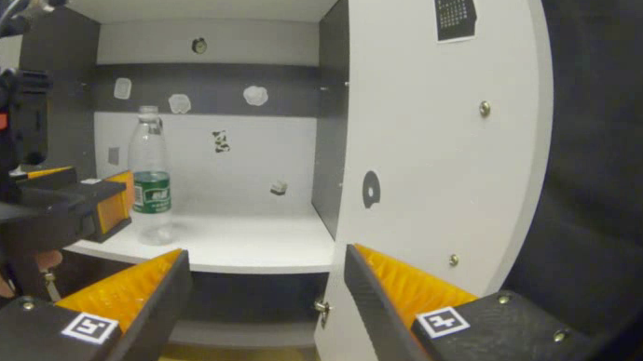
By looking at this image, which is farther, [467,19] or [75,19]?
[75,19]

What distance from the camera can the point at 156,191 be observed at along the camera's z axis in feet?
1.218

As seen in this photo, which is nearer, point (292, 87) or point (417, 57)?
point (417, 57)

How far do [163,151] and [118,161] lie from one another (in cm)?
24.8

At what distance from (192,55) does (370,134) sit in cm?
44.1

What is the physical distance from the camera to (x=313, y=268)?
40.6cm

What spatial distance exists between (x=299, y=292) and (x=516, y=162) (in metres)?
0.595

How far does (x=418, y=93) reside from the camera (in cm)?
20.6

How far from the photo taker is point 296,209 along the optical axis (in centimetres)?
62.3

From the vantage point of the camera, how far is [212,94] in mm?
544

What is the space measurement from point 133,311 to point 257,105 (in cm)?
54.7

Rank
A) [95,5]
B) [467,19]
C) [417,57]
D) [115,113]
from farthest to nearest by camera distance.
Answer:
[115,113]
[95,5]
[417,57]
[467,19]

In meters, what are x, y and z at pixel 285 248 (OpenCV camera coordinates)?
(-0.051, 0.121, 0.448)

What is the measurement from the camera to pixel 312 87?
59.3 cm

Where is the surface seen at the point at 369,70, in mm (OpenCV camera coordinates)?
(54, -127, 289)

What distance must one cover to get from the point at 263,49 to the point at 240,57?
5.1 cm

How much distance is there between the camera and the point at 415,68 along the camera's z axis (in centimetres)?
20.5

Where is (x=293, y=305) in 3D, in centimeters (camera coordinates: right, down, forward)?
(-4.6, 30.6, 58.4)

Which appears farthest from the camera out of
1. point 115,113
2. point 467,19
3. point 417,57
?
point 115,113

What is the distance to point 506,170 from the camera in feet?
0.429

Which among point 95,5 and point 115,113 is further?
point 115,113

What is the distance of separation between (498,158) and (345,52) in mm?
346

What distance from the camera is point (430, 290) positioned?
0.363 ft
